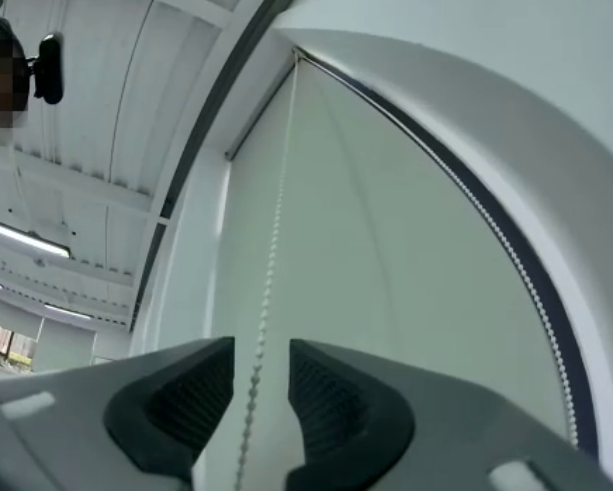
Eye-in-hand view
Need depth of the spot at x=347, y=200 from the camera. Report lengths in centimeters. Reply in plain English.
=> The z-distance from the camera to the spot at x=347, y=200 is 42.8 cm.
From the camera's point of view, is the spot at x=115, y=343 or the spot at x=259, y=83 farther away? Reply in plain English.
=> Checking the spot at x=259, y=83 against the spot at x=115, y=343, the farther from the camera turns out to be the spot at x=115, y=343.
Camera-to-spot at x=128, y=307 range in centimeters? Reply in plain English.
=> The image puts the spot at x=128, y=307 at a depth of 337.3 cm.
